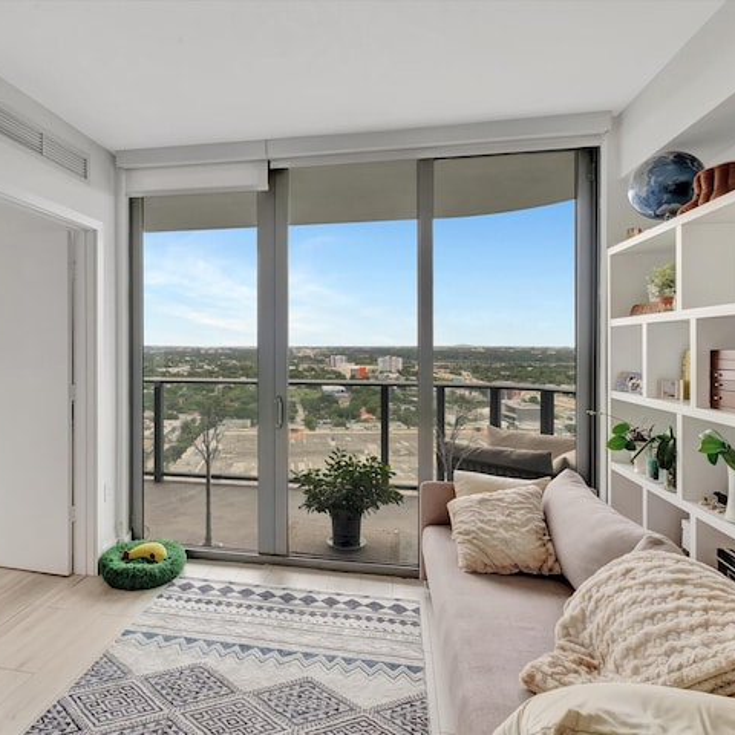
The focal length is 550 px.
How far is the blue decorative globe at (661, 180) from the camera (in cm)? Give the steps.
Opposite edges: (628, 185), (693, 185)
Actual size ≈ 27.7 cm
Size in the image = 693 − 628 = 65 px
Depth = focal length × actual size ÷ size in the image = 550 × 27.7 ÷ 65 = 234.4 cm
